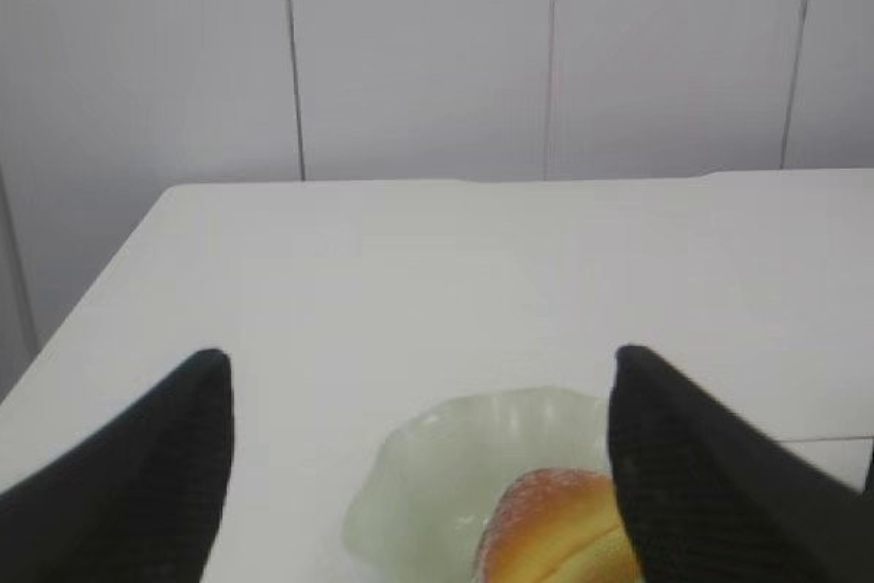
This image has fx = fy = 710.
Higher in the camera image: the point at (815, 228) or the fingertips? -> the point at (815, 228)
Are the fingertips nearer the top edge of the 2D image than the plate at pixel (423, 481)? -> yes
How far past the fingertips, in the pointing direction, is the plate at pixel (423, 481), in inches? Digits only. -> 8.5
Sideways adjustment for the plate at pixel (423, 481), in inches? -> right 0.2
